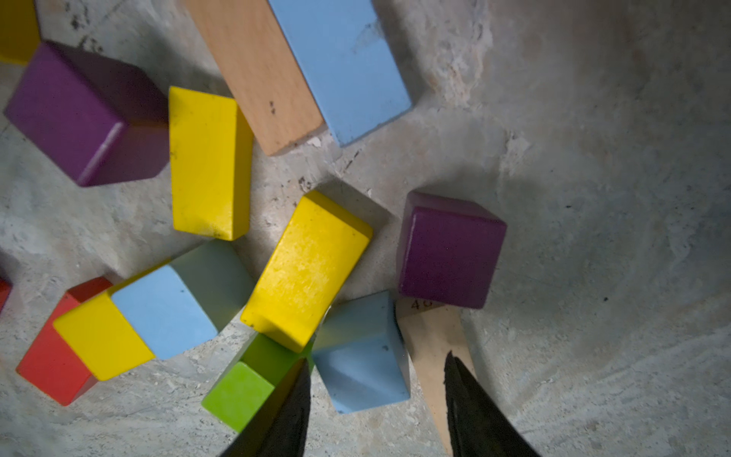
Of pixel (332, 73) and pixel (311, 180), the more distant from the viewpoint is pixel (311, 180).
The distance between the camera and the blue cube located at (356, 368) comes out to 9cm.
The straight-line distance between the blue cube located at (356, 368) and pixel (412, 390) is 6cm.
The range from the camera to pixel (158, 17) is 9cm.
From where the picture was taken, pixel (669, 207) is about 10cm away.
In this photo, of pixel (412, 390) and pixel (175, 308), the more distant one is pixel (412, 390).
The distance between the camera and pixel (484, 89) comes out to 9cm.
